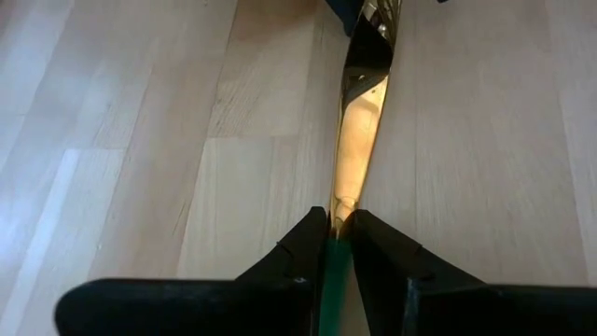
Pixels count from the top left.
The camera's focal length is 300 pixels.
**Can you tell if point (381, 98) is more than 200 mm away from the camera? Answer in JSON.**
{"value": false}

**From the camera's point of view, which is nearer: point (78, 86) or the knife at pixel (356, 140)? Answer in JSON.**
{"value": "knife at pixel (356, 140)"}

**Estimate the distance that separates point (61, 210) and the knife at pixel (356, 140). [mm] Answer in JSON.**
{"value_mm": 158}

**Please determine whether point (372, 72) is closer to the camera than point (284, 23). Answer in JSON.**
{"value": true}

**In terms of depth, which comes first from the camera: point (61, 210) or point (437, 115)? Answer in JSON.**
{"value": "point (437, 115)"}

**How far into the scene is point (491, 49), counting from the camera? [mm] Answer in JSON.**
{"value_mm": 120}

